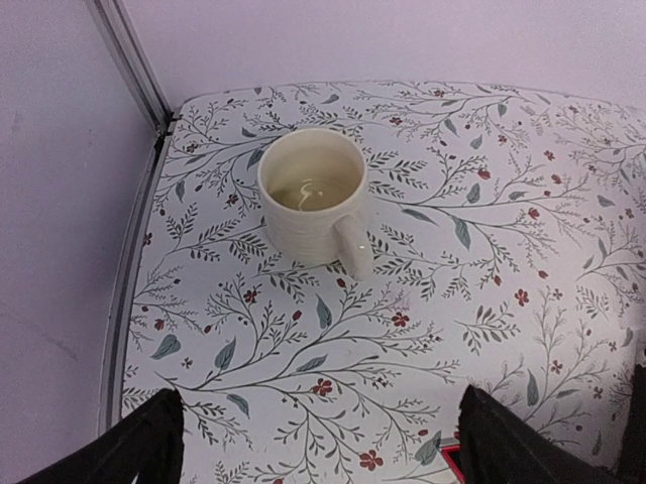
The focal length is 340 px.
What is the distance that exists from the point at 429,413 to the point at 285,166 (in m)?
0.253

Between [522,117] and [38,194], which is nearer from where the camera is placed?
[38,194]

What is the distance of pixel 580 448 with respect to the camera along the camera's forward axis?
0.219 metres

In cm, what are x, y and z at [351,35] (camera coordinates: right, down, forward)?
(4.1, -25.7, 38.7)

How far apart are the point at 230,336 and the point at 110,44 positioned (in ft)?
1.240

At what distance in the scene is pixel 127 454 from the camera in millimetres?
61

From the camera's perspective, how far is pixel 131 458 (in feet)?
0.204

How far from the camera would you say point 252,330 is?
0.298m

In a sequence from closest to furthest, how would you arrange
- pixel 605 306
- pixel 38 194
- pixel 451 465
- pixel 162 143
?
pixel 451 465
pixel 38 194
pixel 605 306
pixel 162 143

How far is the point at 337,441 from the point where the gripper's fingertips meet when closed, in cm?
19.5

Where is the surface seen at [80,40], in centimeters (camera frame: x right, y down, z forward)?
(-27.0, -22.2, 27.9)

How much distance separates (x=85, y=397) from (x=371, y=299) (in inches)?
12.77

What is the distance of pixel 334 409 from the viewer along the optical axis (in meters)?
0.263

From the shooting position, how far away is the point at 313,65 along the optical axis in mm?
427

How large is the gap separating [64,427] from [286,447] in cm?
22.9

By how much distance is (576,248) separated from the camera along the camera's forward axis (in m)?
0.315

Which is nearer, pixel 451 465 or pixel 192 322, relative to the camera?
pixel 451 465

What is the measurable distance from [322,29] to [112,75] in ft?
0.905

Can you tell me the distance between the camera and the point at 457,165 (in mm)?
372

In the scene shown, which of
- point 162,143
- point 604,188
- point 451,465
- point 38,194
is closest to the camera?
point 451,465

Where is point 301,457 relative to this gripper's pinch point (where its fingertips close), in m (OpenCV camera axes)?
(-0.016, 0.129, 0.151)

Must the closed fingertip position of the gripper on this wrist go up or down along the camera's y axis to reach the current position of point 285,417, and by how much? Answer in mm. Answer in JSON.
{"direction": "down", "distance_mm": 99}

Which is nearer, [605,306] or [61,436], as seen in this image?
[61,436]

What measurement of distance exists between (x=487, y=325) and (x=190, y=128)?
0.423m

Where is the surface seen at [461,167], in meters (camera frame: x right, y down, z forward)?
(0.164, -0.081, 0.370)

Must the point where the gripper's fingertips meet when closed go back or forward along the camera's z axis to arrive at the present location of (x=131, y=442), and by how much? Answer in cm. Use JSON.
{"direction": "back", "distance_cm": 3.0}

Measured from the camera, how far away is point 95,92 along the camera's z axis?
0.326 metres
